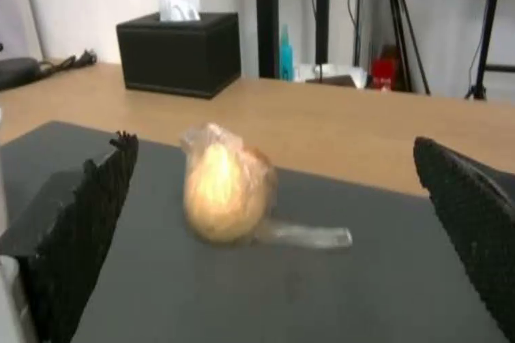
<question>What size is the black tissue box along its longest edge in mm?</question>
<answer>224 mm</answer>
<question>What is the depth value of the black tissue box in mm?</question>
<answer>576 mm</answer>
